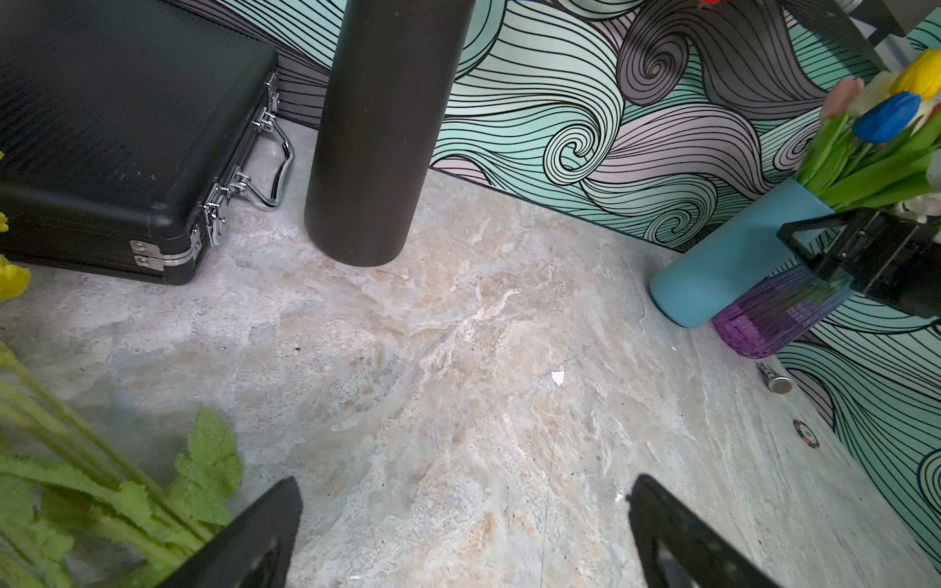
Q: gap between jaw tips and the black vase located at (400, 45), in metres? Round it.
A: 0.23 metres
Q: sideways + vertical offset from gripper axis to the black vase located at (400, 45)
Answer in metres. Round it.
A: Left 0.04 metres and up 0.13 metres
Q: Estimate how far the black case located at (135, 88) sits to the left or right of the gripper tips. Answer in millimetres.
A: Left 258 millimetres
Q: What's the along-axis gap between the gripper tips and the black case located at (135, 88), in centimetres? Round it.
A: 24 centimetres
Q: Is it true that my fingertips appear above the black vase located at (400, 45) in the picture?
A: No
